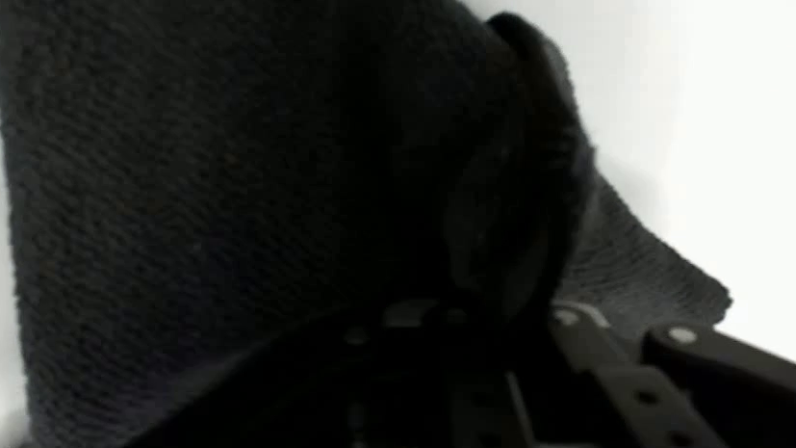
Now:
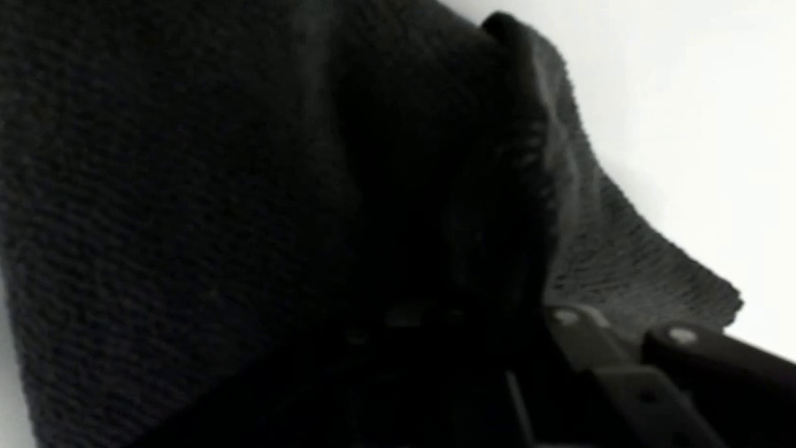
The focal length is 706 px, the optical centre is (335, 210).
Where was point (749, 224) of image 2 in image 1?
[763, 8]
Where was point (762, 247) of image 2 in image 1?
[772, 41]
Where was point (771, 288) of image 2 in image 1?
[770, 92]
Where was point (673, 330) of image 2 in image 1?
on the gripper
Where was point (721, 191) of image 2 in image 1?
out of view
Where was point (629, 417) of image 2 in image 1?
on the gripper
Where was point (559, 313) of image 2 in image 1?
on the gripper
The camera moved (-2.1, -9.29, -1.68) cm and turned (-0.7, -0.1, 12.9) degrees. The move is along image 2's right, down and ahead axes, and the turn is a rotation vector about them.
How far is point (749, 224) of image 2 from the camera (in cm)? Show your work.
Same point in image 1: (763, 8)
Lens distortion: small
Corrected for the turn = (763, 8) rotated by (0.7, 0.1, -12.9) degrees = (709, -93)
Disparity in y = -93 − 224 = -317 px
Pixels from centre = -93 − 210 = -303 px
Depth = (focal length × move down − pixels from centre × move ahead) / disparity = (706 × (-9.29) − (-303) × (-1.68)) / (-317) = (-6558.74 − 509.04) / (-317) = -7067.78 / (-317) = 22.3 cm
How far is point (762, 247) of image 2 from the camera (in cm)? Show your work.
Same point in image 1: (772, 41)
Lens distortion: small
Corrected for the turn = (772, 41) rotated by (0.7, 0.1, -12.9) degrees = (725, -62)
Disparity in y = -62 − 247 = -309 px
Pixels from centre = -62 − 210 = -272 px
Depth = (focal length × move down − pixels from centre × move ahead) / disparity = (706 × (-9.29) − (-272) × (-1.68)) / (-309) = (-6558.74 − 456.96) / (-309) = -7015.7 / (-309) = 22.7 cm
